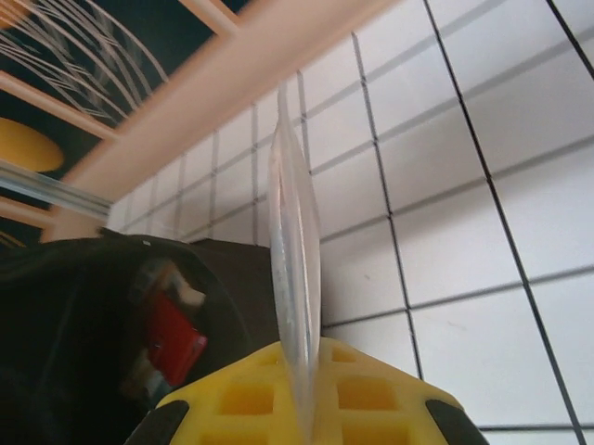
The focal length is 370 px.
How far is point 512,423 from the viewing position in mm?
265

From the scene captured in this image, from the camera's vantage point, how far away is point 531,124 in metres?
0.325

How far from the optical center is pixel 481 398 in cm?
28.2

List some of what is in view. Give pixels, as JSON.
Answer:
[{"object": "clear packet", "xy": [292, 250]}]

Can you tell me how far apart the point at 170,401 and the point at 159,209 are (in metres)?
0.717

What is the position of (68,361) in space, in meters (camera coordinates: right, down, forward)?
(-0.267, 0.158, 0.424)

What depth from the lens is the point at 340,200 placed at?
0.438 meters

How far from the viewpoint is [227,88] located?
2.104ft

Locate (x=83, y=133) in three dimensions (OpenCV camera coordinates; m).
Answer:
(-0.421, -0.183, 0.720)

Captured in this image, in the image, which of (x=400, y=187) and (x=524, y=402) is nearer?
(x=524, y=402)

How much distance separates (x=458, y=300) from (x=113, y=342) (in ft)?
1.381

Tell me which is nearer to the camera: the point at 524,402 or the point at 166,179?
the point at 524,402

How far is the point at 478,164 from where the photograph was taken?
1.130 feet

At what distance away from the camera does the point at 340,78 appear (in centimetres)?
51.0

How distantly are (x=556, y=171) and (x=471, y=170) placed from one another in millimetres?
68

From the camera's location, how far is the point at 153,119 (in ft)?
2.284

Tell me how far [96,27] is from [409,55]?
44.8 cm
